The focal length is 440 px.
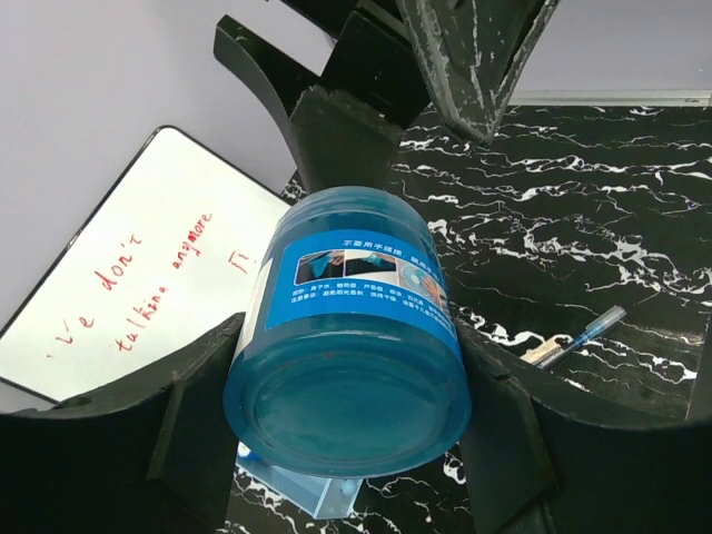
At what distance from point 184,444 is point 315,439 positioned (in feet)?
0.112

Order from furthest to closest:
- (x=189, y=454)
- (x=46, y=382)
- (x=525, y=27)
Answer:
(x=46, y=382) > (x=525, y=27) > (x=189, y=454)

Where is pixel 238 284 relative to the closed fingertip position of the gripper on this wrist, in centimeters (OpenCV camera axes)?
(-18.3, 0.1, 52.6)

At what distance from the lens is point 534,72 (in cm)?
75.4

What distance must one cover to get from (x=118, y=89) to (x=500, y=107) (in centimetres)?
65.0

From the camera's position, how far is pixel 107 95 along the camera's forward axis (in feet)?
1.931

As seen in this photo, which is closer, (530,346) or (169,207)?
(530,346)

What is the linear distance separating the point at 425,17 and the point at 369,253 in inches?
2.36

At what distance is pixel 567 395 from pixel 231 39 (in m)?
0.196

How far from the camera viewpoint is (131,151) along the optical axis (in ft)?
2.077

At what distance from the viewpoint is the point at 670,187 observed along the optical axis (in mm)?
547

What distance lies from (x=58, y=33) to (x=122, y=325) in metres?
0.378

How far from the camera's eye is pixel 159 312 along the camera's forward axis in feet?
2.047

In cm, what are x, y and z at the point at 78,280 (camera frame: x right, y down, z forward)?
(-38.0, 1.3, 58.4)

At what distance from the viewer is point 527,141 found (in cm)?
67.8

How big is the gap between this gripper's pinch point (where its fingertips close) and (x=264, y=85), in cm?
12.4

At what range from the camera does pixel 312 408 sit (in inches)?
4.19

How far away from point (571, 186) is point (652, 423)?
0.618 m

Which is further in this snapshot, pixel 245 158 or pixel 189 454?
pixel 245 158

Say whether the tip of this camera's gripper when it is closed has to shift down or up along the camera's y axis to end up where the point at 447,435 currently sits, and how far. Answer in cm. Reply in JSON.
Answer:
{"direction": "down", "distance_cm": 2.4}

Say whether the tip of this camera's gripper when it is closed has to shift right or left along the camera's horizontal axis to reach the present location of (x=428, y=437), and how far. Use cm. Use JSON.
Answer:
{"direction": "right", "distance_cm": 2.0}

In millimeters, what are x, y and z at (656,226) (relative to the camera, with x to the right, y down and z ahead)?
(370, -55, 530)

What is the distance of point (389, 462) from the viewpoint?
0.389 ft

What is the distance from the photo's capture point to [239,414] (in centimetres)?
10.8

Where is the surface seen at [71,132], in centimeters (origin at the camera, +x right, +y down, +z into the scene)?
(-37.6, -18.2, 56.5)

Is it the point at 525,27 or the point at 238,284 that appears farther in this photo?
the point at 238,284

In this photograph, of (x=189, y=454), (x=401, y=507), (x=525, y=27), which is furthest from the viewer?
(x=401, y=507)
